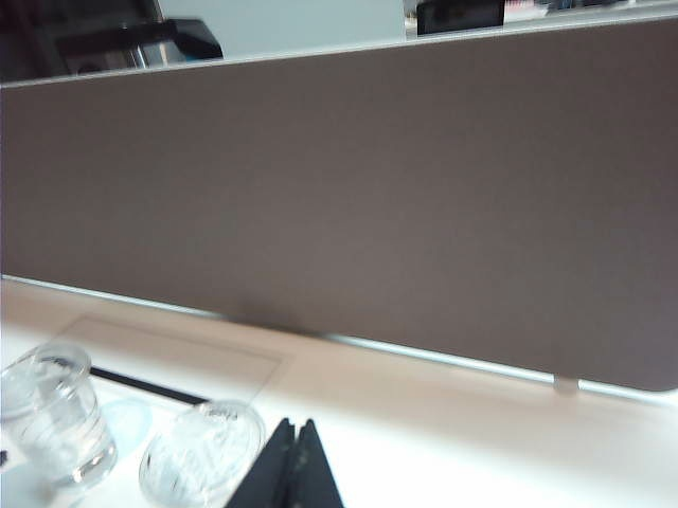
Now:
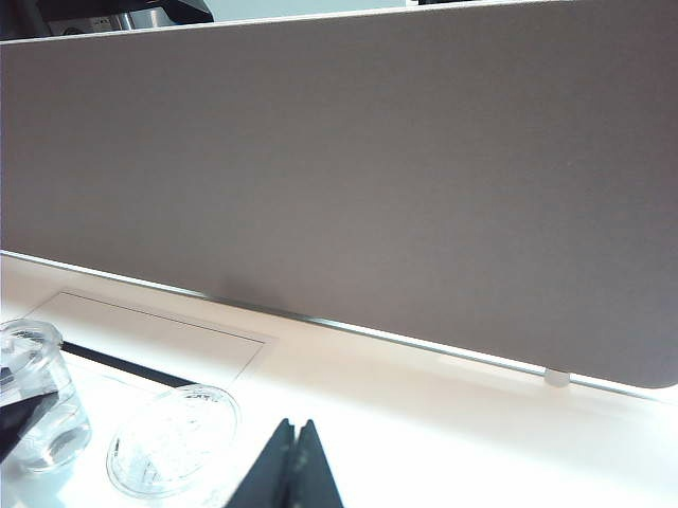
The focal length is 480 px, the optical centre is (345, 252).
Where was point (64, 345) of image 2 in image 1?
[91, 370]
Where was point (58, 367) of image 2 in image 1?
[87, 391]
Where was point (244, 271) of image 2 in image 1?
[259, 292]
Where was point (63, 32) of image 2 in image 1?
[79, 67]
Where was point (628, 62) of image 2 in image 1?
[613, 87]
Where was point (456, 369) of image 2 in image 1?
[467, 381]
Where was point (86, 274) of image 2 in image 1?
[106, 300]
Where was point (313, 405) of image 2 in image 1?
[330, 420]
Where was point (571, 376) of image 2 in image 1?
[580, 383]
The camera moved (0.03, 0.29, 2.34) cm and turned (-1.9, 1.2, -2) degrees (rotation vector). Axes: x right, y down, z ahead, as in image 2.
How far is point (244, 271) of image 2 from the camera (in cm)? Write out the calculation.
Same point in image 1: (259, 292)
Lens distortion: small
Corrected for the turn = (259, 292) rotated by (1.9, -1.2, 2) degrees = (248, 273)
Parallax in x = 248 - 244 = 4 px, too small to triangulate
Estimated depth ≈ 59.1 cm
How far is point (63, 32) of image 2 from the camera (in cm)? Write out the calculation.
Same point in image 1: (79, 67)
Lens distortion: small
Corrected for the turn = (79, 67) rotated by (1.9, -1.2, 2) degrees = (69, 36)
Parallax in x = 69 - 63 = 6 px, too small to triangulate
Estimated depth ≈ 104.8 cm
